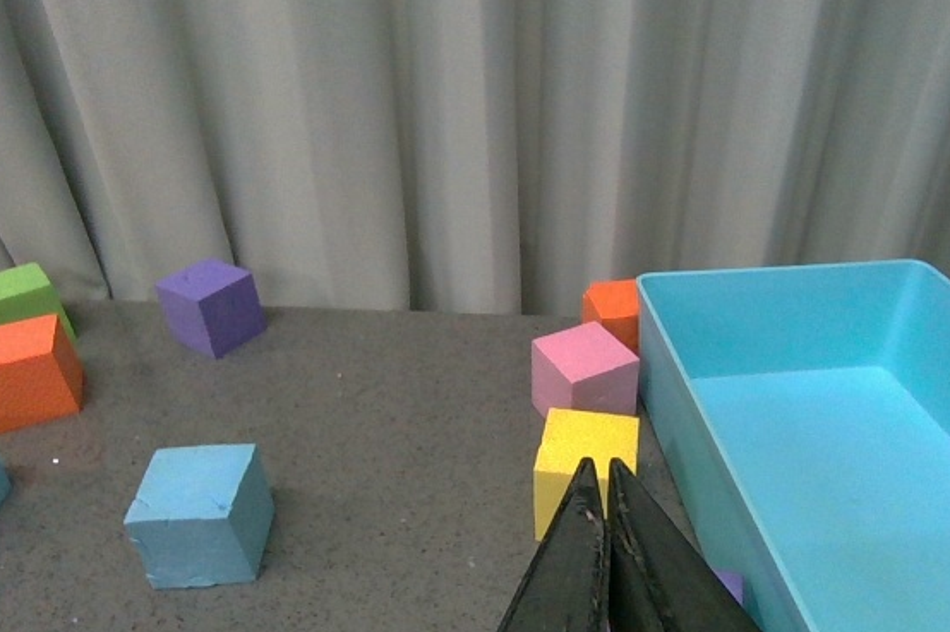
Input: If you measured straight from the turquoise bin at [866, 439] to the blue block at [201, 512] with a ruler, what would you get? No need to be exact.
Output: Best guess: 45 cm.
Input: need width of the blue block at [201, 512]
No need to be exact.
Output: Around 9 cm across.
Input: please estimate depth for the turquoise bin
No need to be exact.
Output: Looks like 51 cm.
